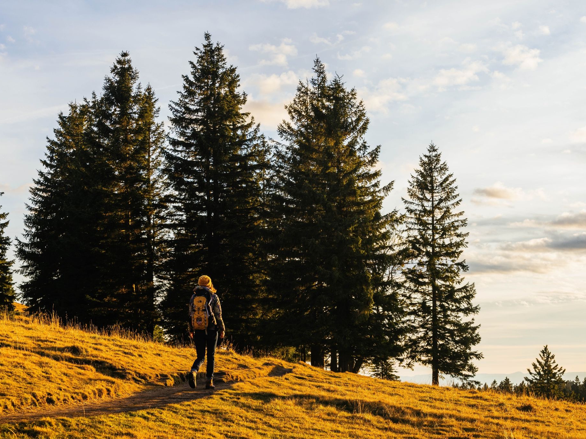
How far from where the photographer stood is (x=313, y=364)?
2533 cm

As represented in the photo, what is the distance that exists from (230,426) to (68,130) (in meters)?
34.6

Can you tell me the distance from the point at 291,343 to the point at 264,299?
9.85 ft

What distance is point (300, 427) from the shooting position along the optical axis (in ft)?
32.0

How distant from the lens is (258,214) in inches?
1050

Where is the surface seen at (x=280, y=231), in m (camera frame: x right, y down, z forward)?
(-0.64, 0.62, 24.42)

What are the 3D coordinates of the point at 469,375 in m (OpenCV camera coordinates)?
(11.24, 9.91, 29.19)

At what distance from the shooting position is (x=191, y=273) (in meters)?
26.5

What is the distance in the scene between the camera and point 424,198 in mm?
32594

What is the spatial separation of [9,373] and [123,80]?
2665 centimetres

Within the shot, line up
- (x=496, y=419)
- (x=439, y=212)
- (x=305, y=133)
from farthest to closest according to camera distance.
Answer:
(x=439, y=212) > (x=305, y=133) > (x=496, y=419)

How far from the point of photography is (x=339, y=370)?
24399 mm

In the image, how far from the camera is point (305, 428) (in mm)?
9731

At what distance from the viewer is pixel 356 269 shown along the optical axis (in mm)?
23307

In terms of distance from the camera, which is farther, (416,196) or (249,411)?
(416,196)

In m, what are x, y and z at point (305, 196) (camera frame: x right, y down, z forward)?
(0.64, -1.20, 24.09)

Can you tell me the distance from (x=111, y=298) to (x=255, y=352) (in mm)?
9547

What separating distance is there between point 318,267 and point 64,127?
88.0 feet

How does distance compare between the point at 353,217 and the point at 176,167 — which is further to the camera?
the point at 176,167

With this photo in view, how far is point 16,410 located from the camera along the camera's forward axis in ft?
28.3

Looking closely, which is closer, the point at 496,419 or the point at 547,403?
the point at 496,419

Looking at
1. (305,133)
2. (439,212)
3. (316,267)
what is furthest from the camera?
(439,212)

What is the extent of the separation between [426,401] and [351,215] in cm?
1143
